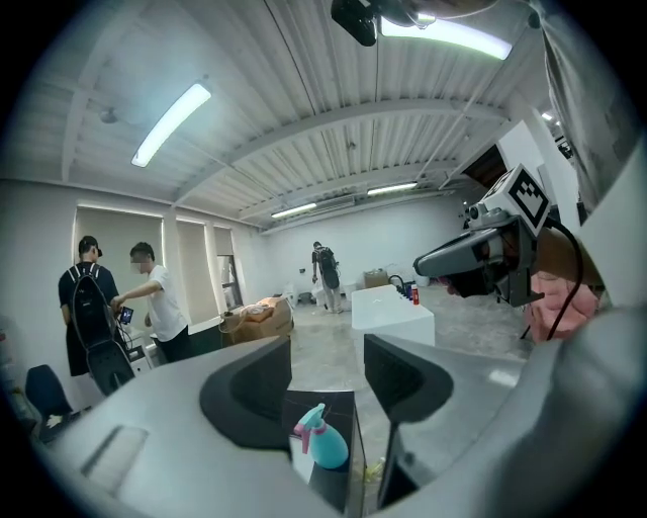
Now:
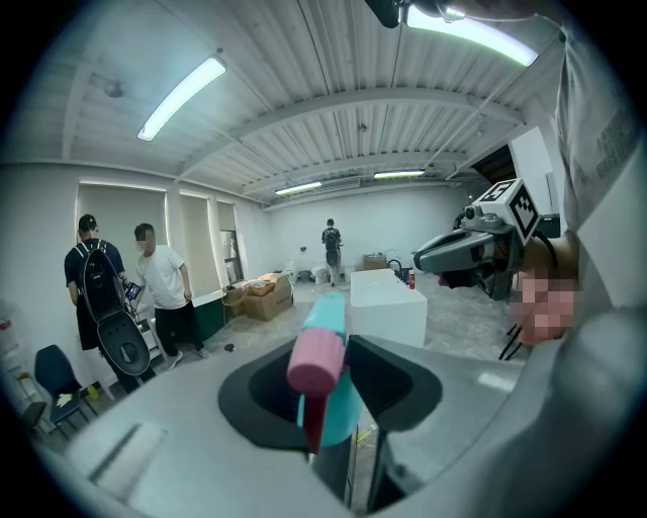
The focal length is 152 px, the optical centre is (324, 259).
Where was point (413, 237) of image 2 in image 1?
[412, 250]
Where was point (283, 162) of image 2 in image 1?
[277, 185]
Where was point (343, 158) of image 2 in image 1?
[335, 177]
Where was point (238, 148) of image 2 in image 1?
[231, 173]
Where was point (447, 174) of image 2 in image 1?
[439, 183]
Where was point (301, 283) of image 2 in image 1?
[302, 306]
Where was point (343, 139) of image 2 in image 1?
[333, 158]
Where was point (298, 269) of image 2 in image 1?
[298, 291]
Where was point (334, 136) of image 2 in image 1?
[324, 156]
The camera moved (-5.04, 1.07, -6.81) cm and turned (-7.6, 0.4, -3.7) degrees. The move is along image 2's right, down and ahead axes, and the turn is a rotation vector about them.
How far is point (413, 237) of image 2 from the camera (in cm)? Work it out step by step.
In image 1: (412, 250)
Lens distortion: too large to triangulate
Estimated depth ~ 410.1 cm
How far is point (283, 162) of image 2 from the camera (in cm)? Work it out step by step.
In image 1: (277, 185)
Lens distortion: too large to triangulate
Estimated depth ~ 269.1 cm
